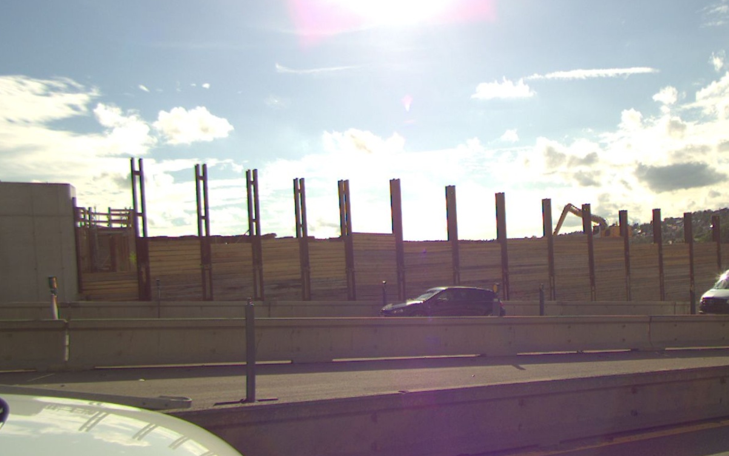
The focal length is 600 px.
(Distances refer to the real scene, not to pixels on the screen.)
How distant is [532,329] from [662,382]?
6.50 m

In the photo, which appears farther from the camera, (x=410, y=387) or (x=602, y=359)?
(x=602, y=359)

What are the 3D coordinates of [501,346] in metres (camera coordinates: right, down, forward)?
(2.90, 2.40, 12.21)

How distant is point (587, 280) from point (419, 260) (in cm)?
1118

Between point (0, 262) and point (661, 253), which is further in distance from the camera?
point (661, 253)

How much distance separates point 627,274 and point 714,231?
9251 mm

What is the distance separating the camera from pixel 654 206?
35549mm

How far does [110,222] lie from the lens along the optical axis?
38.8m

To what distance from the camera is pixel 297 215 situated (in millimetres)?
25211

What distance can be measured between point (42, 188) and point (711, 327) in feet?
70.4

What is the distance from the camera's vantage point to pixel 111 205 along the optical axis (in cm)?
3904

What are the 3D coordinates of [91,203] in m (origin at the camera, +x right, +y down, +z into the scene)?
(-15.34, -1.25, 36.03)

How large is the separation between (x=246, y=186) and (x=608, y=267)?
2095cm

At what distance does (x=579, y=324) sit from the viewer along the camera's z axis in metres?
12.9

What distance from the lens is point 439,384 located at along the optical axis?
826 centimetres

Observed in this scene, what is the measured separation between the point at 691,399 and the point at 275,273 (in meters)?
19.5

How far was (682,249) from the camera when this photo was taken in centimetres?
3646

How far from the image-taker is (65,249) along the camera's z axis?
22076 mm

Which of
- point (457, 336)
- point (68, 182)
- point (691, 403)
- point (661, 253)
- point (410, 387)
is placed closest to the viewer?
point (691, 403)

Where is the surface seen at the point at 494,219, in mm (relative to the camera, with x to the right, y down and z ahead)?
(6656, -425, 29952)

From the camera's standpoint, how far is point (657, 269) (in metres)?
35.1

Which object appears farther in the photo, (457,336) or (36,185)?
(36,185)

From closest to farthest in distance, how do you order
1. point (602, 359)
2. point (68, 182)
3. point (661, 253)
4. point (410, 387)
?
point (410, 387) < point (602, 359) < point (68, 182) < point (661, 253)
